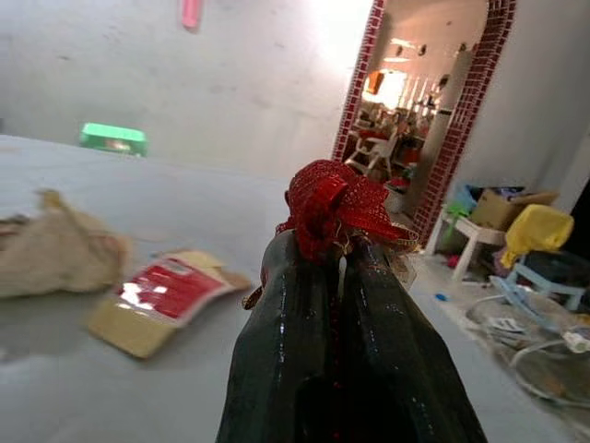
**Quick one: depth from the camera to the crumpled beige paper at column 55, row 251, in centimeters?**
32.3 centimeters

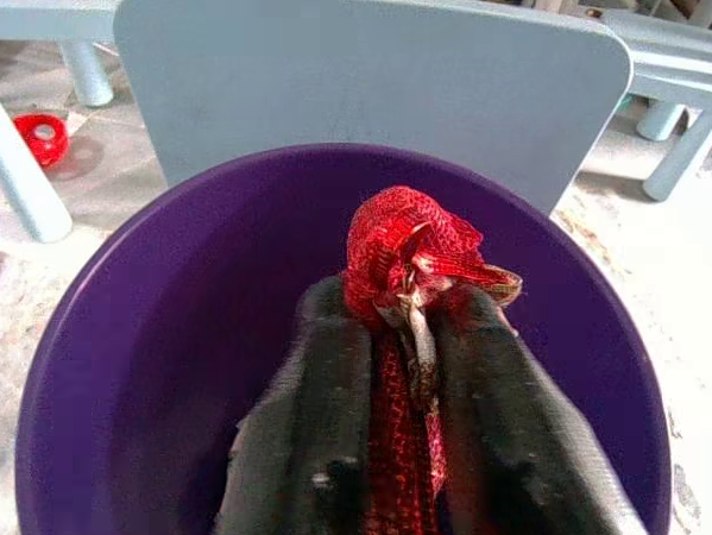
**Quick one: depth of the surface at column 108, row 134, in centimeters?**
113.8 centimeters

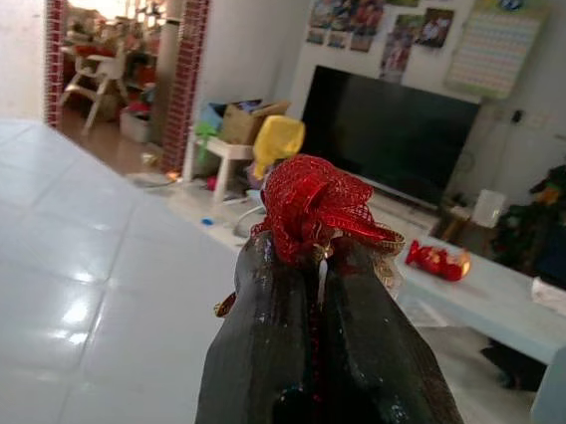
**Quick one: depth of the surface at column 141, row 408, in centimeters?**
27.6 centimeters

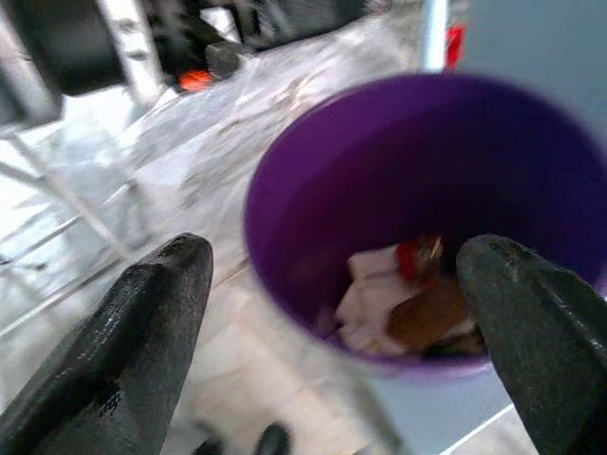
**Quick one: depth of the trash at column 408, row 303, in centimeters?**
48.4 centimeters

